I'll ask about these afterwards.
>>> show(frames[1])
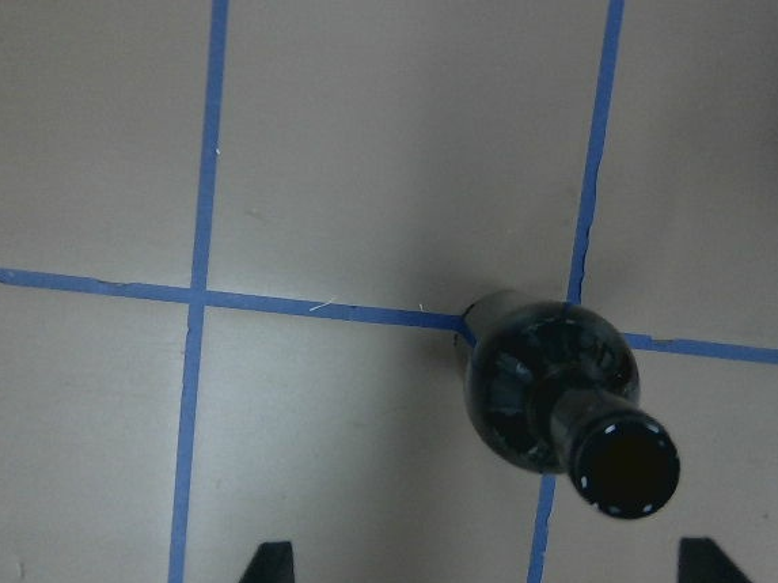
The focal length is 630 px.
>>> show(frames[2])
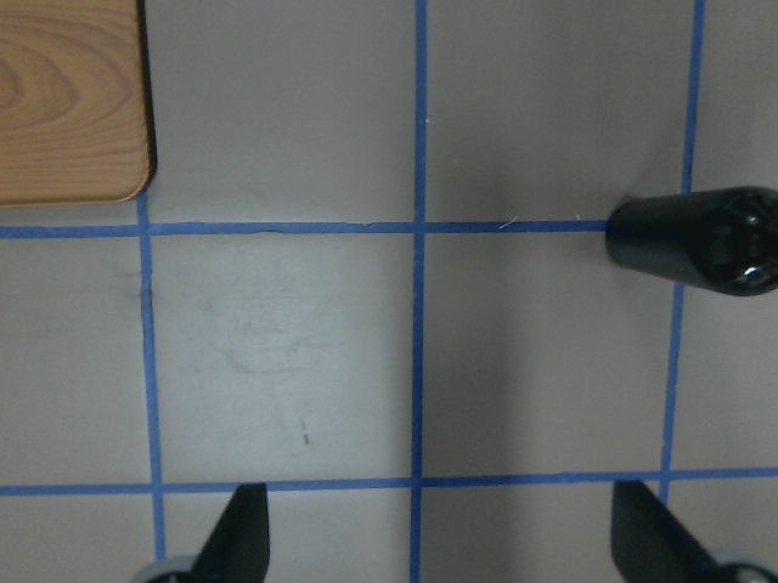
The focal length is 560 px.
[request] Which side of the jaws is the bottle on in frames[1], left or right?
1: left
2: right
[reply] 2
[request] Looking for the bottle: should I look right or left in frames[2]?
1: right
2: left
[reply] 1
